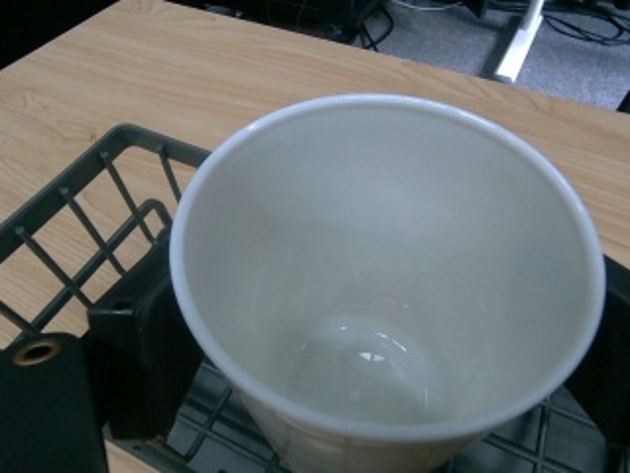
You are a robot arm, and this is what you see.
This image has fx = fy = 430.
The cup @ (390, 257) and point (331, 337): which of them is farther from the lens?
It's point (331, 337).
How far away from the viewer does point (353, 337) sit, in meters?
Point (353, 337) sits about 0.141 meters away.
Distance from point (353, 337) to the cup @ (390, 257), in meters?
Straight line: 0.039 meters.
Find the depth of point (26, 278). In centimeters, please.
It's roughly 24.6 centimeters from the lens.
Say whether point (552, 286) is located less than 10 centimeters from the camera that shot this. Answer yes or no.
yes
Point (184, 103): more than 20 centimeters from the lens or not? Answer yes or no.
yes
